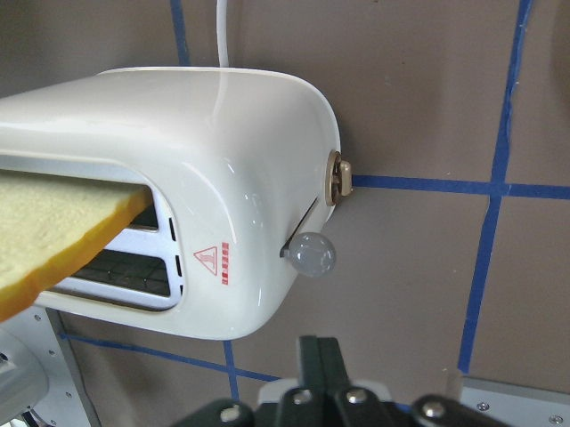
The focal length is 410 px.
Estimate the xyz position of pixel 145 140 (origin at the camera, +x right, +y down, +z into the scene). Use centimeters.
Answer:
(-6.6, -3.2, 18.8)

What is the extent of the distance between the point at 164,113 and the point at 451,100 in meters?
0.20

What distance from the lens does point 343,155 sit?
328 millimetres

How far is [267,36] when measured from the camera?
30.6 centimetres

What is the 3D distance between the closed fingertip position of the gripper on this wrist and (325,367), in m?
0.03

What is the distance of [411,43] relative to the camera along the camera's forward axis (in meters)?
0.28

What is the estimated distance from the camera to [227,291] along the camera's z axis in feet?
0.68

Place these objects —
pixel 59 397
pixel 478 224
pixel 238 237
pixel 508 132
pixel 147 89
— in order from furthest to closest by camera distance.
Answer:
pixel 59 397 → pixel 478 224 → pixel 508 132 → pixel 147 89 → pixel 238 237

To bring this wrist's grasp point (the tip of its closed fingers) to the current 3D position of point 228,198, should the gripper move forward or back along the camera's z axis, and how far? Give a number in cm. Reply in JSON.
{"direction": "forward", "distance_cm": 2.7}

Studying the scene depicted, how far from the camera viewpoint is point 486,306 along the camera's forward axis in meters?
0.35

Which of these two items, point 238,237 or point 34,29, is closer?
point 238,237

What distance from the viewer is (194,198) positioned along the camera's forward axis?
189 mm

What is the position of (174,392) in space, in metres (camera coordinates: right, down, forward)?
(-0.152, 0.239, 0.538)

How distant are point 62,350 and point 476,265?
1.718ft

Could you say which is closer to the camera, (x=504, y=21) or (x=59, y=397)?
(x=504, y=21)

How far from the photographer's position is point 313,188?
25.4cm

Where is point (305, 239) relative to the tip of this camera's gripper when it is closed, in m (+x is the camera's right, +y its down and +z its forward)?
(-0.004, -0.046, 0.043)

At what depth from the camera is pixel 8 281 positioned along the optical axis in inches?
6.40

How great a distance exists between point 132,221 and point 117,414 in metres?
0.51

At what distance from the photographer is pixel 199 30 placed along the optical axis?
0.32 meters

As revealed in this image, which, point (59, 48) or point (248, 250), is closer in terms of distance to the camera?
point (248, 250)

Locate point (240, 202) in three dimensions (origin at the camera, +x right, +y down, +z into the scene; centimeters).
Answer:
(-2.3, -0.4, 18.8)

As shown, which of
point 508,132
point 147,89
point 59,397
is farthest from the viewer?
point 59,397

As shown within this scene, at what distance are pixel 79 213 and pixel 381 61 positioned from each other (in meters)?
0.22

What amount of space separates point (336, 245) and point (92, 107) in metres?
0.22

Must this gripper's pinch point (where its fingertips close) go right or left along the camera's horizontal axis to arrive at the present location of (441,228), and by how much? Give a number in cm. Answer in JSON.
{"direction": "right", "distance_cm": 11.0}

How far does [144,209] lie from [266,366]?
1.000 ft
